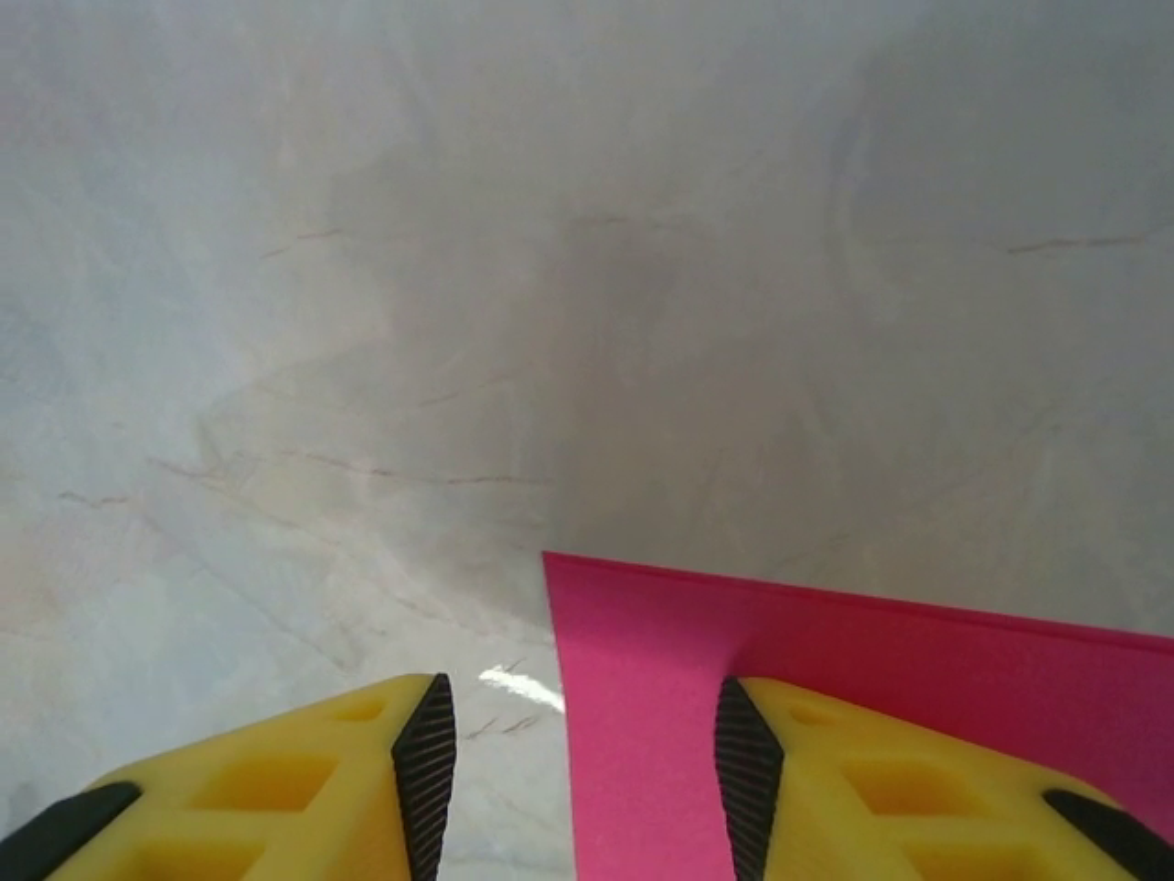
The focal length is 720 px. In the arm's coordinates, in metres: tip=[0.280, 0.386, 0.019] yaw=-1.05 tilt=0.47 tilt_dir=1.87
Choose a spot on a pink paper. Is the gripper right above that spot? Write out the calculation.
Pink paper: at (1070, 698)
Spot straight below the gripper: (618, 673)
Gap right in the picture ≈ 0.051 m
Gap up in the picture ≈ 0.015 m (as if seen from straight overhead; perspective puts the point's pixel below the landing spot)
Picture right, in the arm's axes = (cos(yaw), sin(yaw)) = (cos(-1.05), sin(-1.05)) = (0.498, -0.867)
Picture up, in the arm's axes = (-sin(yaw), cos(yaw)) = (0.867, 0.498)
Move = gap right · picture right + gap up · picture up = 0.051 · (0.498, -0.867) + 0.015 · (0.867, 0.498) = (0.038, -0.037) m
New position = tip + move = (0.280, 0.386) + (0.038, -0.037) = (0.318, 0.349) m
Length of the move = √(0.038² + (-0.037)²) = 0.053 m
Lined up (within 0.02 m)? 0.053 ≥ 0.02, so no
